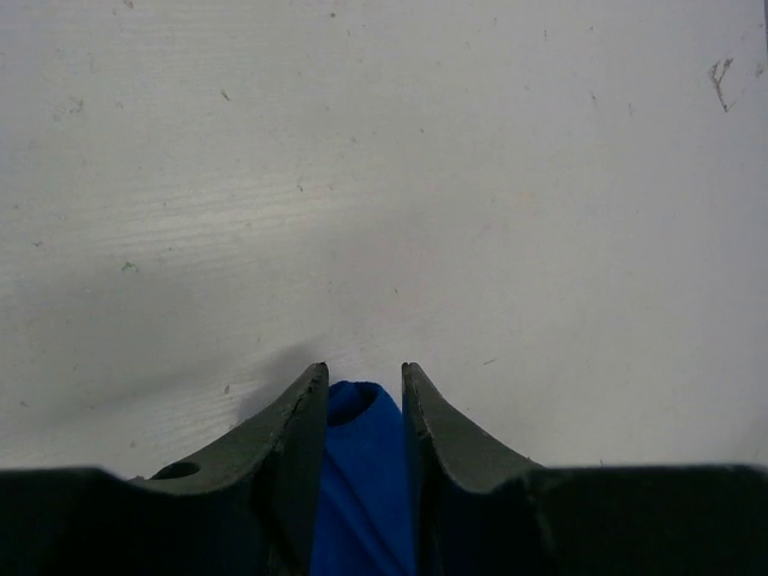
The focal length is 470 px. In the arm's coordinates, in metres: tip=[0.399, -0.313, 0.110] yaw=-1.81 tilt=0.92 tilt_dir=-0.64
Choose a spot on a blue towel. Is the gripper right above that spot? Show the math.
Blue towel: at (364, 533)
Going straight down, the gripper lands at: (284, 337)
Error right in the picture ≈ 0.039 m
Error up in the picture ≈ -0.104 m
Picture right, in the arm's axes = (cos(yaw), sin(yaw)) = (cos(-1.81), sin(-1.81)) = (-0.237, -0.972)
Picture up, in the arm's axes = (-sin(yaw), cos(yaw)) = (0.972, -0.237)
Move = error right · picture right + error up · picture up = 0.039 · (-0.237, -0.972) + (-0.104) · (0.972, -0.237) = (-0.110, -0.013) m
Goal = tip + move = (0.399, -0.313) + (-0.110, -0.013) = (0.289, -0.326) m
Length of the move = √((-0.110)² + (-0.013)²) = 0.111 m
Lined up (within 0.02 m)? 0.111 ≥ 0.02, so no
